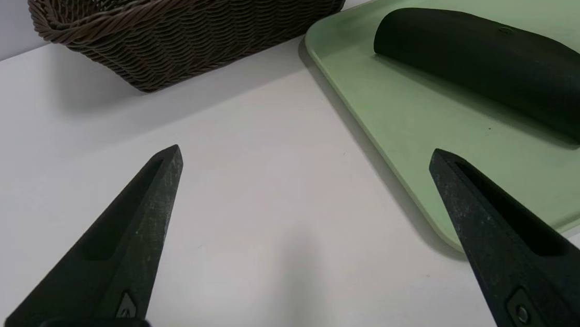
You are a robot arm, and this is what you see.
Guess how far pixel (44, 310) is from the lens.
2.4in.
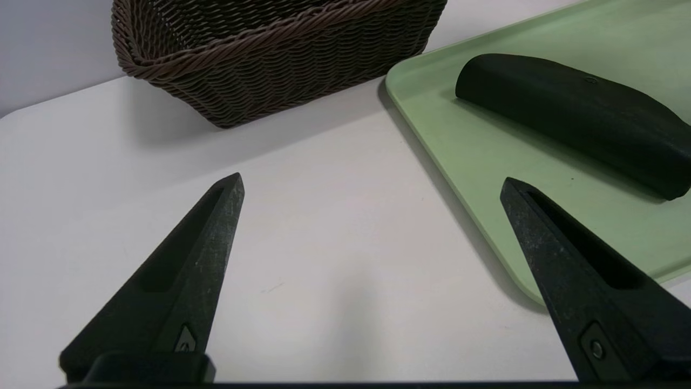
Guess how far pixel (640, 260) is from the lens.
8.7in.
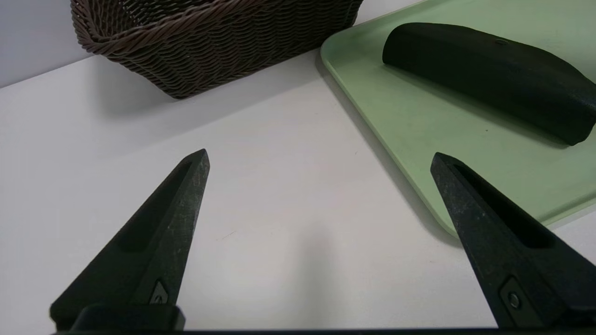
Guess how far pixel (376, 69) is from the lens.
12.4in.
